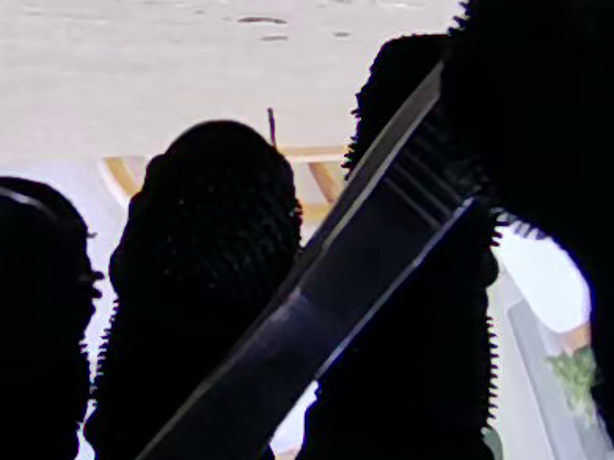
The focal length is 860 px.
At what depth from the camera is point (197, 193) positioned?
100 mm

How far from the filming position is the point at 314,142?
0.604 meters

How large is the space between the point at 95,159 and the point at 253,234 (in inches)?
17.11

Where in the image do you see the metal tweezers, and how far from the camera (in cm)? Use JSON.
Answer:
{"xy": [380, 215], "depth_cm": 9.3}

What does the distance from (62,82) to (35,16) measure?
82mm

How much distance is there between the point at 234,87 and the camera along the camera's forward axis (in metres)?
0.401

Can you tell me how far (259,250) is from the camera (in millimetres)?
100

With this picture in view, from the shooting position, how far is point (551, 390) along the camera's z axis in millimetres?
745

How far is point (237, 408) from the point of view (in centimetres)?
9.2

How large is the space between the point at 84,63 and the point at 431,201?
24.4 cm

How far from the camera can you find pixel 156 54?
1.050ft

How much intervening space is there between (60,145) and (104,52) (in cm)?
17.1

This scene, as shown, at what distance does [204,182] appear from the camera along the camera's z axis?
100 mm

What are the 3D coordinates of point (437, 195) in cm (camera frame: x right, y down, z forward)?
(1.3, -0.4, 9.4)

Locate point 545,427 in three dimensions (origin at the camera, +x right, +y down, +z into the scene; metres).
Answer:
(0.181, 0.153, 0.730)
